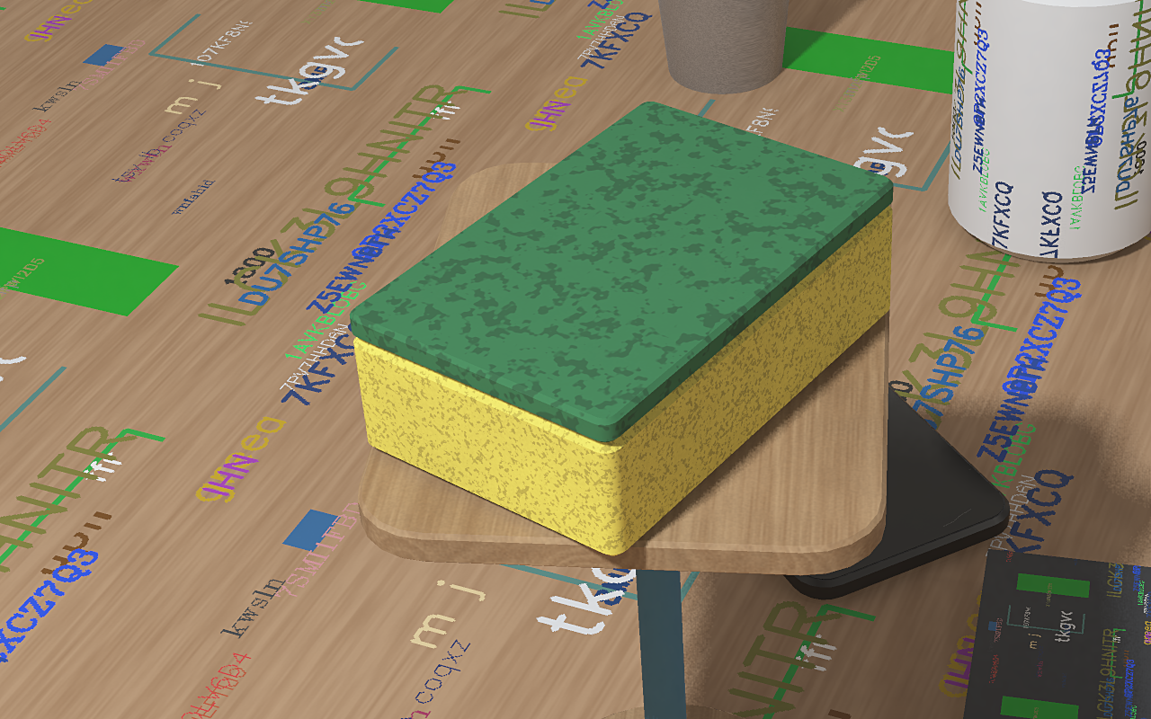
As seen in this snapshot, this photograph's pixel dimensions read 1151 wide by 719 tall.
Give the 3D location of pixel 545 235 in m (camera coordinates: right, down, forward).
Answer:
(-0.007, -0.027, 0.484)

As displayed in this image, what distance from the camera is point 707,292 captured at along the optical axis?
46.2 centimetres

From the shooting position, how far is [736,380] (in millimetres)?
464

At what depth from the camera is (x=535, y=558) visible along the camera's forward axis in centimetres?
46.0

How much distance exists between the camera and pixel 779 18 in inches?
36.66

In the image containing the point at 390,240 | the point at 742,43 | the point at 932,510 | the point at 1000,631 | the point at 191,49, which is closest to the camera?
the point at 1000,631

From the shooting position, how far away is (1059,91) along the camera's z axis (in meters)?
0.776

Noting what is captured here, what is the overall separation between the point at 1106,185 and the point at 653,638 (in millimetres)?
319

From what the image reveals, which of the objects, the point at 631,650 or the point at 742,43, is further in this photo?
the point at 742,43

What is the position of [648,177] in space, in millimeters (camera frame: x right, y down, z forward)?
(17, -41, 501)

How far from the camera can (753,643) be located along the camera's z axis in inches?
26.36

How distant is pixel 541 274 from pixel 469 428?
3.9 centimetres

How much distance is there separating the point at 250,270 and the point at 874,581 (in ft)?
0.968

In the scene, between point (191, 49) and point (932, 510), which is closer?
point (932, 510)

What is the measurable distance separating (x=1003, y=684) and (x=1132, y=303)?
22.0 cm

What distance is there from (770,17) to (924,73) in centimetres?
7.5

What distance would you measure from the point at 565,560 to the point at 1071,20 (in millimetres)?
380

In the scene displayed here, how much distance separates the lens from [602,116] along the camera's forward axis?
0.934 m

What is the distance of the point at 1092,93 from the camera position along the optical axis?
0.775 metres

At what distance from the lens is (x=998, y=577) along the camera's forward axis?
2.186 feet

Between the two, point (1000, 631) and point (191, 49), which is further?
point (191, 49)

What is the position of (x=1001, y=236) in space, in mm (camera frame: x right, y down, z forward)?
(159, -46, 821)

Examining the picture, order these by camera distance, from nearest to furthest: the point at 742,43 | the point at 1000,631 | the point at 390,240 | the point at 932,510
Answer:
the point at 1000,631 → the point at 932,510 → the point at 390,240 → the point at 742,43
